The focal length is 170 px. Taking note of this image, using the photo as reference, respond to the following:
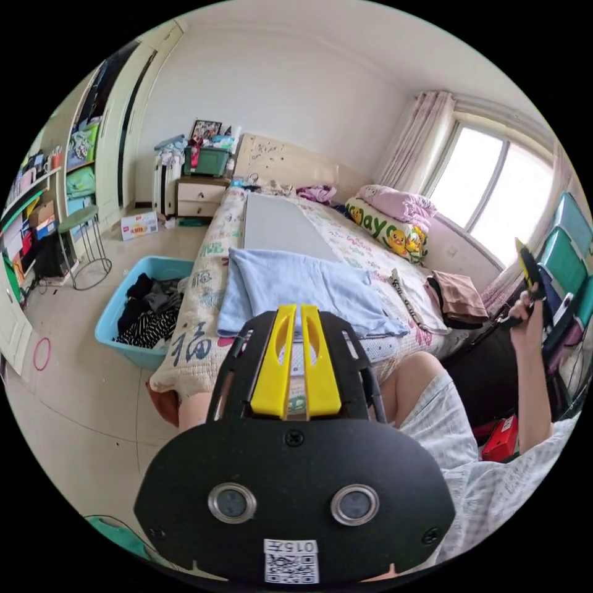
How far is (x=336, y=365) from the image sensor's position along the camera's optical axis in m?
0.078

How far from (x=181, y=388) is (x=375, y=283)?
95.7 centimetres

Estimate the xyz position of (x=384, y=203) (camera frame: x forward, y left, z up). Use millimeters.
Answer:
(1543, -926, 1054)

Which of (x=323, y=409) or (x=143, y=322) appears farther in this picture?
(x=143, y=322)

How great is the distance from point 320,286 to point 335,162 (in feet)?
8.805

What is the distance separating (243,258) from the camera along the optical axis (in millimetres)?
606

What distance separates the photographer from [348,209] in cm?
211.0

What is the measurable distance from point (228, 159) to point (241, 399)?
2.584 m

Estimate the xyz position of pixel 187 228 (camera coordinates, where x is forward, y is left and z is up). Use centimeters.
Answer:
(174.0, 134.4, 89.8)

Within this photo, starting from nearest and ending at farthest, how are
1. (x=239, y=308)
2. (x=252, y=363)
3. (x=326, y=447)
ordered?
(x=326, y=447)
(x=252, y=363)
(x=239, y=308)

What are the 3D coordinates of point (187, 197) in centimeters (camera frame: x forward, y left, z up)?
(153.4, 127.2, 119.7)

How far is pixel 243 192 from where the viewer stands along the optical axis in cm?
153.7

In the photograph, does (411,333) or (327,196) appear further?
(327,196)

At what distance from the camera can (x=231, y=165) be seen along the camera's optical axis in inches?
67.99

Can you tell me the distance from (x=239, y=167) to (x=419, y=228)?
238.1 cm

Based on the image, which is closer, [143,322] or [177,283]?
[143,322]

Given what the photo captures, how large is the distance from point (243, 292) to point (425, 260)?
7.388 feet

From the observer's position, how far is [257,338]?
92mm

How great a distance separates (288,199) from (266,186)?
318mm

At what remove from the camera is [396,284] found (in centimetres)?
96.7

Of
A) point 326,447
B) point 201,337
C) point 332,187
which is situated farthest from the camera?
point 332,187

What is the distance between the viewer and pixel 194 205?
5.344 feet

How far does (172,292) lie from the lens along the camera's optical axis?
884 millimetres
